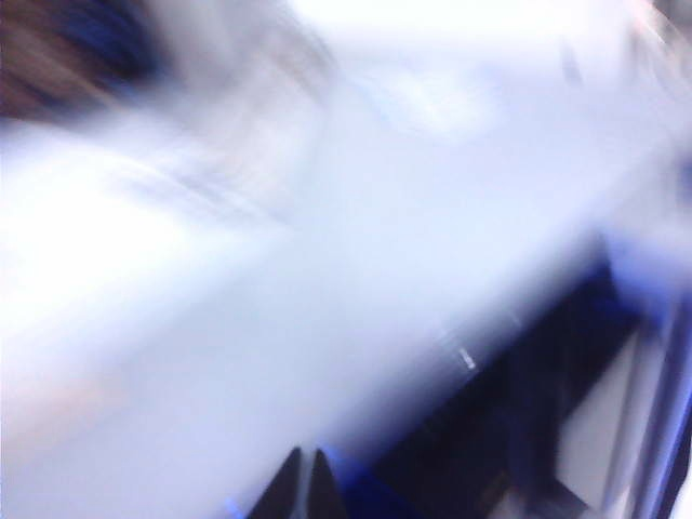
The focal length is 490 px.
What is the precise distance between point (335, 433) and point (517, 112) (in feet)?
0.591

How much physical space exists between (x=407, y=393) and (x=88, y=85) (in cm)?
43.3

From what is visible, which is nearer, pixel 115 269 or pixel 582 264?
pixel 582 264

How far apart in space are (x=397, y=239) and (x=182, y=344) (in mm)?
81

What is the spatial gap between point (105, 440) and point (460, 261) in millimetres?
118

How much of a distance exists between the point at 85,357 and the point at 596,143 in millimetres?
206

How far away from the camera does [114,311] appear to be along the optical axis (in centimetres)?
17.2

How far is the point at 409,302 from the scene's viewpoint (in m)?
0.154

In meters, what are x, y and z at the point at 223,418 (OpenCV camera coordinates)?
(-0.036, 0.043, 0.135)

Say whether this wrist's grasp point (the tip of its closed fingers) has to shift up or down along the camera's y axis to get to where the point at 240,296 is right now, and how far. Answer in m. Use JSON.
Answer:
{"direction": "up", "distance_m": 0.025}

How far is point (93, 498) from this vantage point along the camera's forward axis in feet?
0.409

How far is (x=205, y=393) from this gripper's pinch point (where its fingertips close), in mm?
58

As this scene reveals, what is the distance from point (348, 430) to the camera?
0.126m

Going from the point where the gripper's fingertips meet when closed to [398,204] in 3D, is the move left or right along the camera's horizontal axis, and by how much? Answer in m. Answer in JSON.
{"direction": "right", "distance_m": 0.026}

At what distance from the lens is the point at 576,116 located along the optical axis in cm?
22.3

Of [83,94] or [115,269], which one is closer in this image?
[115,269]

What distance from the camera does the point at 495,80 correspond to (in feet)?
0.905

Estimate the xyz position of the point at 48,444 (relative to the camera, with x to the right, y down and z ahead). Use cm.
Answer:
(-8.6, 5.1, 13.7)

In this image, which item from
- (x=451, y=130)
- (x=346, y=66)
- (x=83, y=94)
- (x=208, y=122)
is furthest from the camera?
(x=83, y=94)

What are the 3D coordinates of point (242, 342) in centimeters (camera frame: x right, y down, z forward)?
(-3.5, 2.6, 15.4)

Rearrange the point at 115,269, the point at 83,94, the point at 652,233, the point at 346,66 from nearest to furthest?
the point at 652,233 < the point at 115,269 < the point at 346,66 < the point at 83,94

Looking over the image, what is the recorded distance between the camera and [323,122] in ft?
0.891

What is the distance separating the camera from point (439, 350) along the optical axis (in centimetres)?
13.9

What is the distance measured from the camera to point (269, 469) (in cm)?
12.3

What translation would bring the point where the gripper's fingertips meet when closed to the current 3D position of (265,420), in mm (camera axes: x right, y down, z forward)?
(-15, 5, 38)

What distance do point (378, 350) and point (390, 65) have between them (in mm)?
251

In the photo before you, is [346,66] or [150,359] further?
[346,66]
